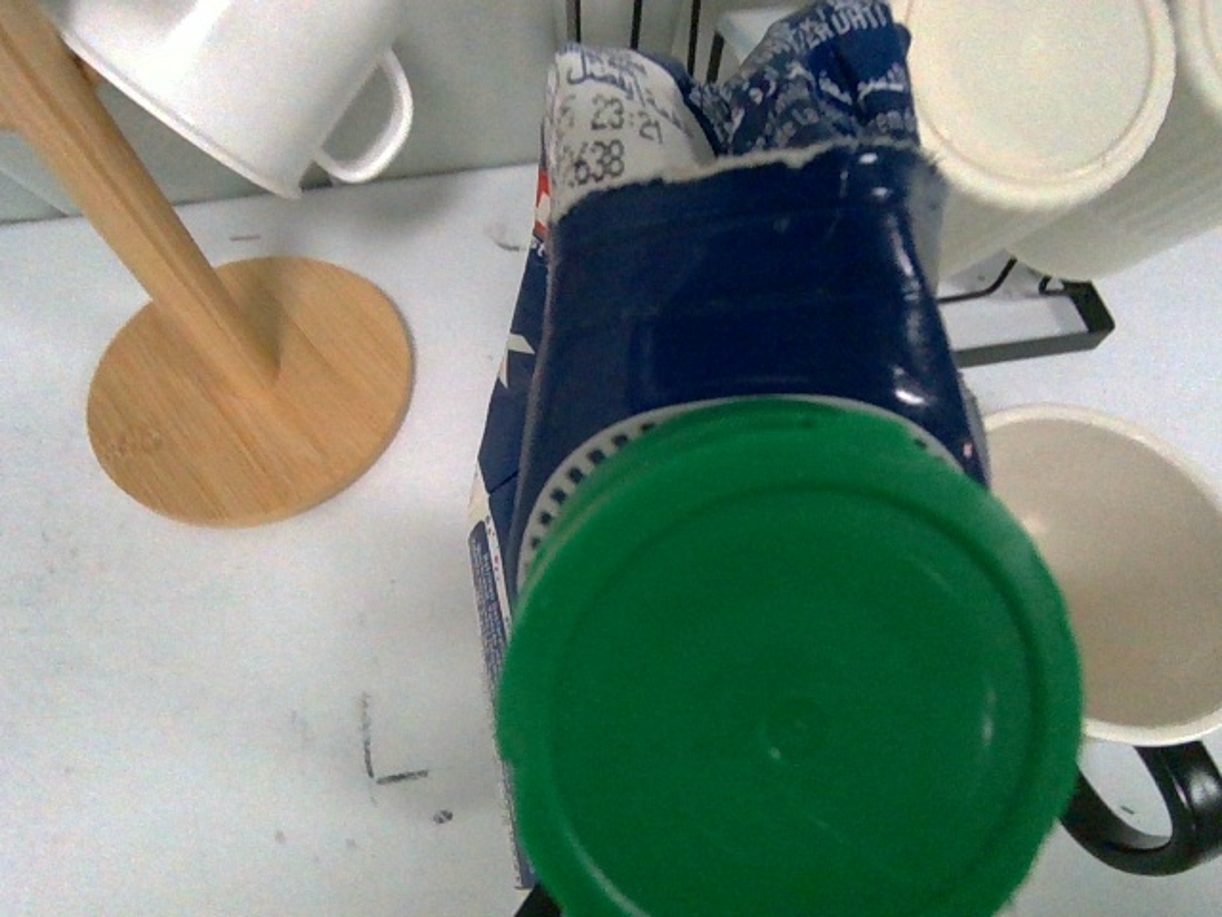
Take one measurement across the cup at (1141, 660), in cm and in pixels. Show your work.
Actual size ≈ 12.2 cm
Edges: (1089, 410), (1185, 870)
Size in the image = √((1185 - 1089)² + (870 - 410)²) = 470 px
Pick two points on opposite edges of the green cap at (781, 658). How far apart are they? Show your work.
Actual size ≈ 4.2 cm
Edges: (508, 658), (1075, 658)
Size in the image = 1075 - 508 = 567 px
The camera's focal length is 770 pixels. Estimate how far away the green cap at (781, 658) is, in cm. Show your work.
Depth = focal length · actual size / size in the image = 770 · 4.2 / 567 = 5.7 cm
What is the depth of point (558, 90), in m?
0.063
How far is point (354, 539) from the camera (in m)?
0.290
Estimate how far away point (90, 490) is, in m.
0.298
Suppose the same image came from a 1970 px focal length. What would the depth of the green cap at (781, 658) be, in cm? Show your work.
Depth = focal length · actual size / size in the image = 1970 · 4.2 / 567 = 14.6 cm
